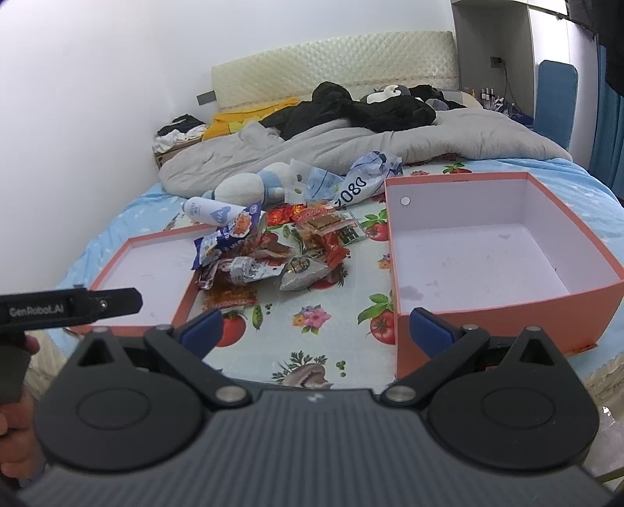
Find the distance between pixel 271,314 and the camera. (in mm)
441 mm
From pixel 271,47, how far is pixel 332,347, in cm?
213.6 cm
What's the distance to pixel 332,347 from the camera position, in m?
0.368 m
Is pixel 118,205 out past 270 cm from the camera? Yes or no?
no
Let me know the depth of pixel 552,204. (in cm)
36.7 cm
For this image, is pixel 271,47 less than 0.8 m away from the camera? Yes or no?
no
